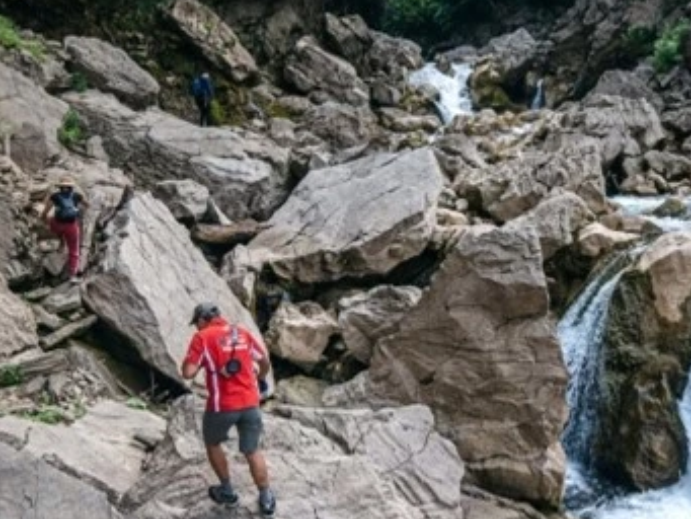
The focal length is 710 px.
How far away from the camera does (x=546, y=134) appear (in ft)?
76.2

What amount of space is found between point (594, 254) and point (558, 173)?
10.6 feet

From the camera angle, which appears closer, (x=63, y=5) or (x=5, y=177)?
(x=5, y=177)

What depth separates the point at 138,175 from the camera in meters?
15.2

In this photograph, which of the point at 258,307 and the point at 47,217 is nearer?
the point at 47,217

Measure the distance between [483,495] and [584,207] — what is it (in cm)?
749

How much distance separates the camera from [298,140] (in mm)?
21351

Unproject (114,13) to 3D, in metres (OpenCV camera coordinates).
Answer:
(-7.04, -7.63, 22.15)

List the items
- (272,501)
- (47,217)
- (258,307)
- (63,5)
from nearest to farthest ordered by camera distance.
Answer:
1. (272,501)
2. (47,217)
3. (258,307)
4. (63,5)

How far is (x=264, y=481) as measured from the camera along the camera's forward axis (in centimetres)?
668

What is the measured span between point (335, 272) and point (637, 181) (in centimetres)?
1117

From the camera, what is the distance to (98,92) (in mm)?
17130

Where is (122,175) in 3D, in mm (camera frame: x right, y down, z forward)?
(-4097, -1595, 13553)

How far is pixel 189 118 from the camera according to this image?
22028 millimetres

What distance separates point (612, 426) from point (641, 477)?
85 cm

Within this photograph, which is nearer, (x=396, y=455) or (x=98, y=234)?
(x=396, y=455)

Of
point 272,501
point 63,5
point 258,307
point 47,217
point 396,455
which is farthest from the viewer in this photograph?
point 63,5

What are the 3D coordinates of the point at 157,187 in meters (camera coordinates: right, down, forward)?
(-3.60, -1.42, 14.06)

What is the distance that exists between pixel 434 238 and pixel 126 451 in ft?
24.2

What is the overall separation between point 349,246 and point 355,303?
4.12 feet

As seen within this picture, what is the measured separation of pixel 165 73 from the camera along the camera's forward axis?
22.6 meters

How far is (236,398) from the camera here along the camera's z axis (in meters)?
6.50

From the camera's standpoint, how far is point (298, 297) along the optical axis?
42.5 ft
